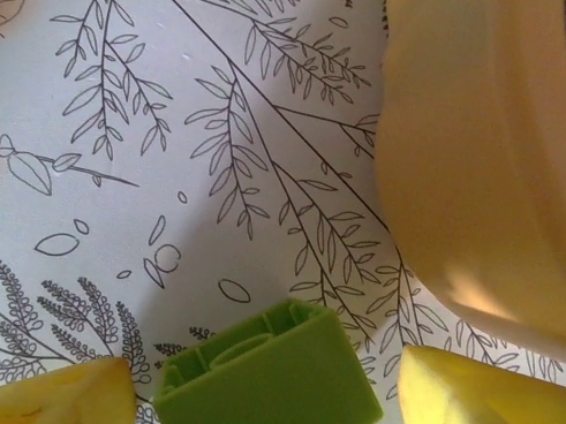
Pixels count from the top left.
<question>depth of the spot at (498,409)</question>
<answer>2.9 in.</answer>
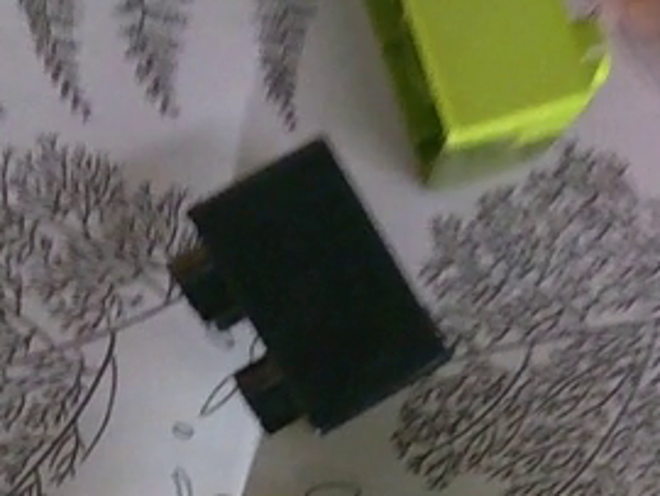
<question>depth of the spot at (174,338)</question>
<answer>5.7 in.</answer>
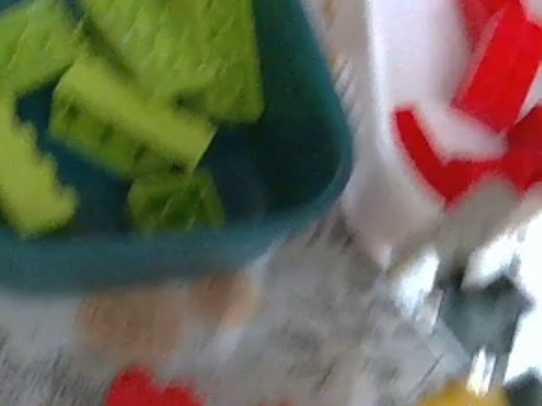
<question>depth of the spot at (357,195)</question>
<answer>12.6 in.</answer>
